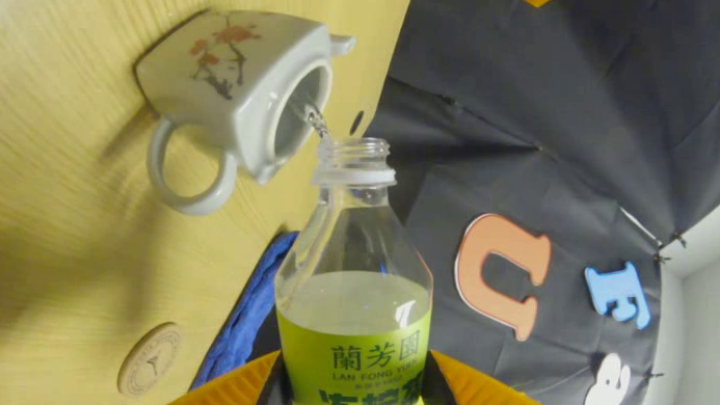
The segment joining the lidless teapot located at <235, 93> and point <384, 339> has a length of 113 mm.
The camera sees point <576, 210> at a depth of 1046 mm.
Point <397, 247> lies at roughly 120 mm from the camera.
